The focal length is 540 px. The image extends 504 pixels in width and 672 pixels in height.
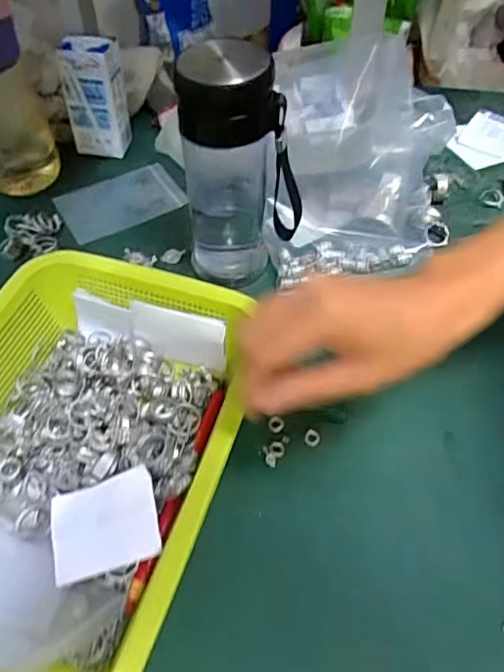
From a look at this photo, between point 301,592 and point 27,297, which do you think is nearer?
point 301,592

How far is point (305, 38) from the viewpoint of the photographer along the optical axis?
1.58m

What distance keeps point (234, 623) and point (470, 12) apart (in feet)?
4.68

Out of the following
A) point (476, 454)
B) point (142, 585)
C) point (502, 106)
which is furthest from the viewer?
point (502, 106)

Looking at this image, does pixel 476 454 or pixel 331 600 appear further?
pixel 476 454

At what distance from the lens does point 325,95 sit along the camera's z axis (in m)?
0.56

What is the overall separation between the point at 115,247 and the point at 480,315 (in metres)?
0.35

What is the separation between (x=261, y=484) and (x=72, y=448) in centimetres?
13.1

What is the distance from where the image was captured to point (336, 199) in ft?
1.78

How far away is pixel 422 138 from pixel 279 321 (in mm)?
355

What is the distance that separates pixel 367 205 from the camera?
0.52 m

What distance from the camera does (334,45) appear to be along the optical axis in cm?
53.6

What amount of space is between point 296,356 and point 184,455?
4.84 inches

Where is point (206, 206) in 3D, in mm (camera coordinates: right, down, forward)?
(-40, -111, 469)

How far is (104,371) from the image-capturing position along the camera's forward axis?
39.6 centimetres

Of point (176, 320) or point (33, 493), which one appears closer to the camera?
point (33, 493)

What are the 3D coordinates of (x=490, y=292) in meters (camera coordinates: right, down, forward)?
(0.124, -0.022, 0.294)

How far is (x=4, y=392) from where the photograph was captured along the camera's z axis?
15.00 inches

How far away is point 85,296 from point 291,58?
0.31m

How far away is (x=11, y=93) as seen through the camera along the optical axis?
1.647 feet

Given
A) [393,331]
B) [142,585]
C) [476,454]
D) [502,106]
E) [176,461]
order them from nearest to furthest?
[393,331] < [142,585] < [176,461] < [476,454] < [502,106]

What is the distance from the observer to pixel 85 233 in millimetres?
524

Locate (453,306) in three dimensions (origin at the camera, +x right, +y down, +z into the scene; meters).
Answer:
(0.100, -0.014, 0.282)
